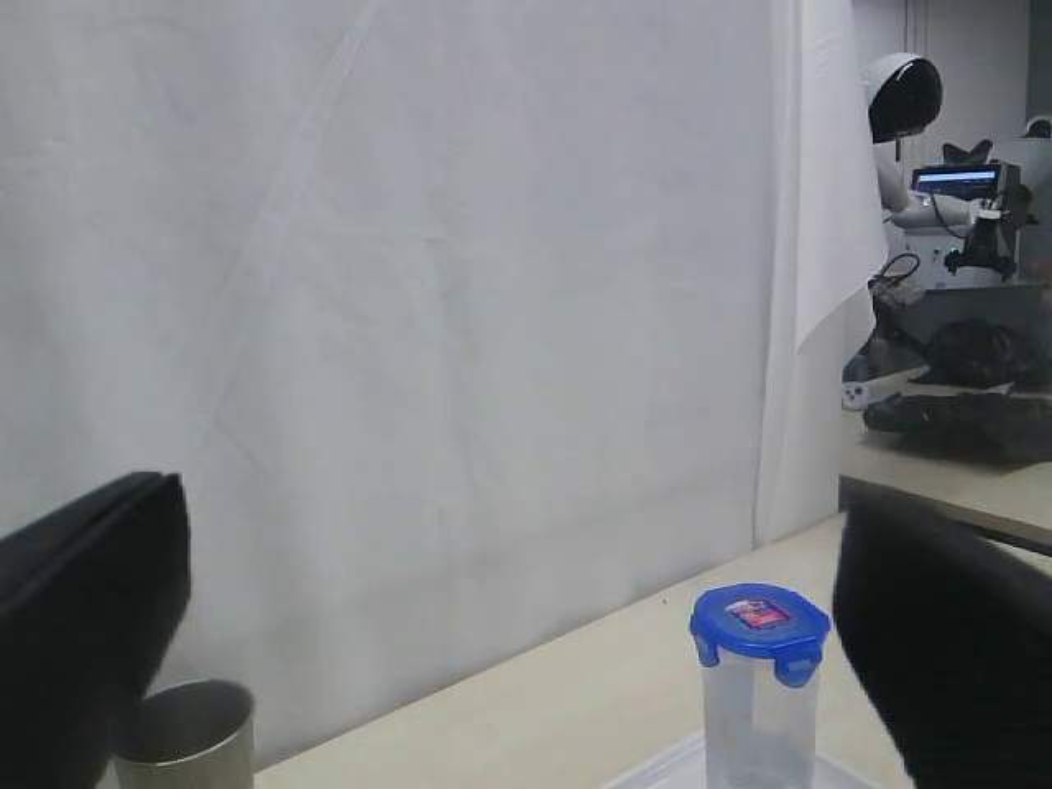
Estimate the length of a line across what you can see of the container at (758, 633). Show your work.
Actual size ≈ 7.3 cm
Opposite edges: (704, 686), (817, 686)
Size in the image = 817 − 704 = 113 px
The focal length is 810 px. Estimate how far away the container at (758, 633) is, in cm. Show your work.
Distance from the camera = focal length × actual size ÷ size in the image = 810 × 7.3 ÷ 113 = 52.3 cm
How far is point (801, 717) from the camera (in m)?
0.541
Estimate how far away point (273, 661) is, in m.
0.699
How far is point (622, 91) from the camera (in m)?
0.851
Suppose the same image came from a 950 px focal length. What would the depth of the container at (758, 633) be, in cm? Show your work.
Distance from the camera = focal length × actual size ÷ size in the image = 950 × 7.3 ÷ 113 = 61.4 cm
